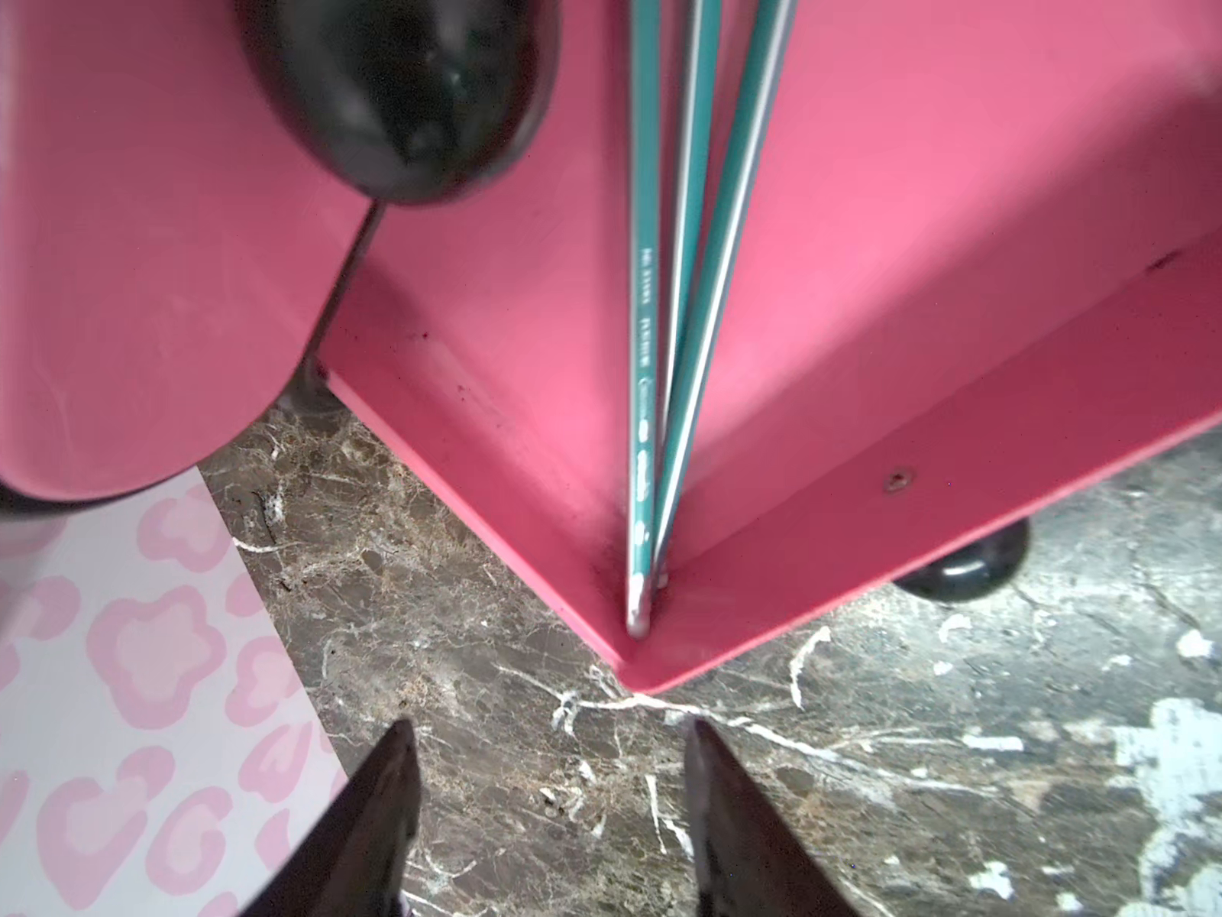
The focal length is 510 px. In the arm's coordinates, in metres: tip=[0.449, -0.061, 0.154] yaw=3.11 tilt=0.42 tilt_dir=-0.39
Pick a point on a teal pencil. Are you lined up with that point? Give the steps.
Teal pencil: at (633, 622)
Where the gripper would land: (631, 577)
Error right in the image ≈ 0.001 m
Error up in the image ≈ -0.015 m
Image right, in the arm's axes = (cos(yaw), sin(yaw)) = (cos(3.11), sin(3.11)) = (-1.000, 0.032)
Image up, in the arm's axes = (-sin(yaw), cos(yaw)) = (-0.032, -1.000)
Move = error right × image right + error up × image up = 0.001 × (-1.000, 0.032) + (-0.015) × (-0.032, -1.000) = (-0.001, 0.015) m
Goal = tip + move = (0.449, -0.061) + (-0.001, 0.015) = (0.448, -0.046) m
Length of the move = √((-0.001)² + 0.015²) = 0.015 m
Lined up (within 0.02 m)? 0.015 < 0.02, so yes
